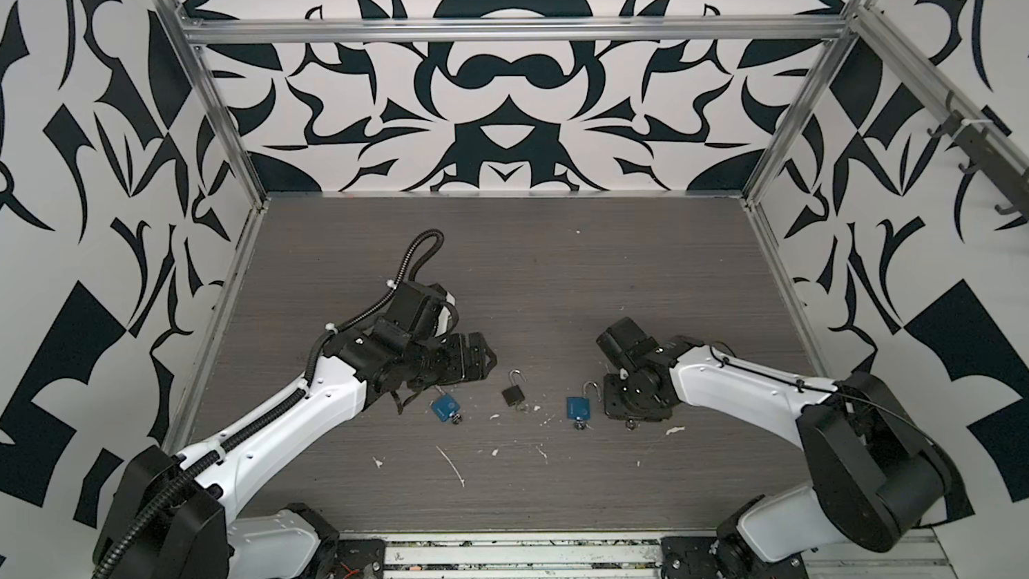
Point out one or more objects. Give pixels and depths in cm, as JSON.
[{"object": "black padlock", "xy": [513, 394], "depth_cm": 92.6}, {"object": "aluminium base rail", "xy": [918, 567], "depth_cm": 77.1}, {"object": "black corrugated cable conduit", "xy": [420, 235], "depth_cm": 66.0}]
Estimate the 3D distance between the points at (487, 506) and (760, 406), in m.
0.458
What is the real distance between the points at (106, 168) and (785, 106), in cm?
127.2
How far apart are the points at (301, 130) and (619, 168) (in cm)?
73.2
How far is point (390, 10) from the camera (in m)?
0.945
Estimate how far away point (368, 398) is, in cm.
57.9
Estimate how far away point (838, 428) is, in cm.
45.6
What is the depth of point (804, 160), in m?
1.102
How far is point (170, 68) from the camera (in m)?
0.971
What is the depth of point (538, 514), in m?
0.803
